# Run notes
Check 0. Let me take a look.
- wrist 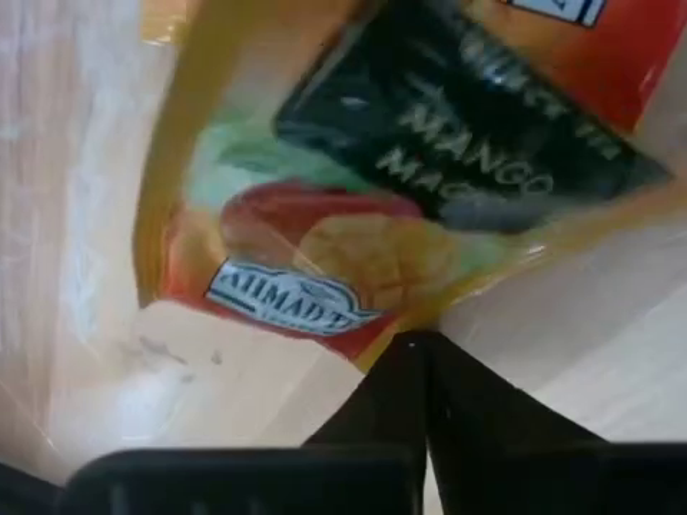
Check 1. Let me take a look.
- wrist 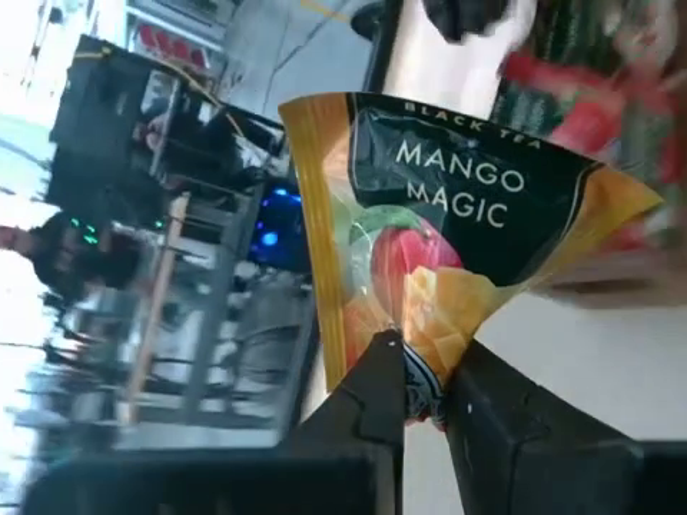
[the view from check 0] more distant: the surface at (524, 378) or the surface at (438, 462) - the surface at (524, 378)
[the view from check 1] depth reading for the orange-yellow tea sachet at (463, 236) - 0.090 metres
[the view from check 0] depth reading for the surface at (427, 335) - 0.100 metres
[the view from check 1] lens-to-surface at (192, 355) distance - 2.870 metres
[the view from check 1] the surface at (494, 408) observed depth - 0.066 metres
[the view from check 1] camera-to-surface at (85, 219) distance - 2.728 metres
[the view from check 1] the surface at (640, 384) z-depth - 0.210 metres
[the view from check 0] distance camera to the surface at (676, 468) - 0.033 metres
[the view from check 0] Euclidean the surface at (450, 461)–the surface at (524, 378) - 0.039 metres
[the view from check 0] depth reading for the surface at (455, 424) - 0.072 metres
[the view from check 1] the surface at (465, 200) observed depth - 0.091 metres
